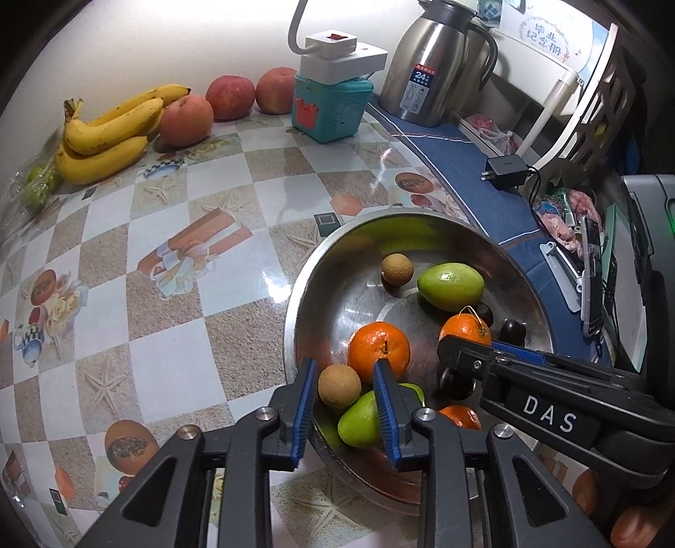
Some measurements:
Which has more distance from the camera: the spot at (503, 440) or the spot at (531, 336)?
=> the spot at (531, 336)
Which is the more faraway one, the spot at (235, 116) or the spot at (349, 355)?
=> the spot at (235, 116)
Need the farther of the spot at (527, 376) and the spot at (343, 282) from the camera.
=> the spot at (343, 282)
